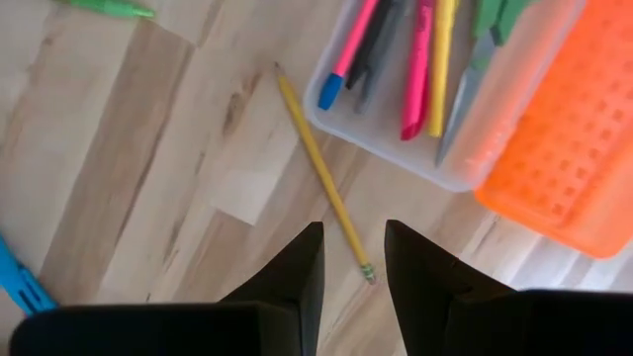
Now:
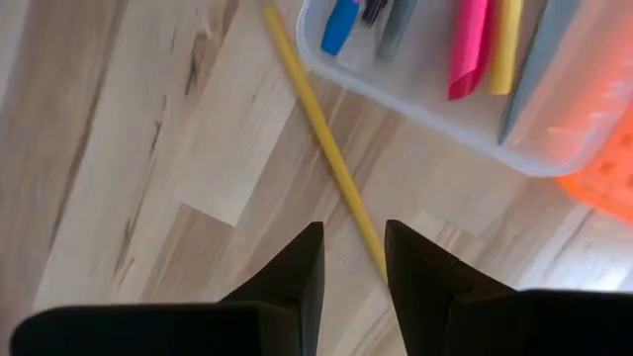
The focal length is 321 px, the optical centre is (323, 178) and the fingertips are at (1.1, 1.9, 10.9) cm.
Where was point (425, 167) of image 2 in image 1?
[386, 186]
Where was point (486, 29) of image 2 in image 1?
[424, 93]
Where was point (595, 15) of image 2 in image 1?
[491, 88]
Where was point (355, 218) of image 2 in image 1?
[339, 219]
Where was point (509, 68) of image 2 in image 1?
[439, 120]
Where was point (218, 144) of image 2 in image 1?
[244, 167]
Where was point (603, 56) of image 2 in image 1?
[495, 114]
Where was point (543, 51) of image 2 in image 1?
[461, 109]
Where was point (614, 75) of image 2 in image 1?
[500, 127]
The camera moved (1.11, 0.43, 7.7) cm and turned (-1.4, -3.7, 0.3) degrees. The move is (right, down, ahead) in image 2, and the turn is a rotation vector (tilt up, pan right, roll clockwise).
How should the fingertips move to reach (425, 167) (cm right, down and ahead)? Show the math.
Match in image 1: (386, 186)
Lens distortion: small, but there's too little parallax to triangulate reliably
Depth ≈ 17.5 cm
Right of the camera = (x - centre x) · depth / focal length = (425 - 323) · 17.5 / 321 = 5.6 cm
Down from the camera = (y - centre y) · depth / focal length = (167 - 178) · 17.5 / 321 = -0.6 cm
Offset = (right, down, depth) - fingertips = (5.6, -0.6, 17.5) - (1.1, 1.9, 10.9) = (4.5, -2.5, 6.6) cm
Would the fingertips close on that exact spot? no
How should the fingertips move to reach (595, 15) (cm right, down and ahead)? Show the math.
Match in image 1: (491, 88)
Lens distortion: small
With the camera's turn undone = (491, 88) rotated by (1.4, 3.7, -0.3) degrees = (519, 75)
Parallax in x = 519 - 595 = -76 px
Pixels from centre = 519 - 323 = 196 px
Depth = (focal length · move right - pixels from centre · move ahead) / parallax = (321 · 1.11 - 196 · 7.7) / (-76) = (356.31 - 1509.2) / (-76) = -1152.89 / (-76) = 15.2 cm
Right of the camera ≈ 13.0 cm
Down from the camera ≈ -7.9 cm
Offset = (right, down, depth) - fingertips = (13.0, -7.9, 15.2) - (1.1, 1.9, 10.9) = (11.9, -9.8, 4.3) cm
Would the fingertips close on that exact spot? no
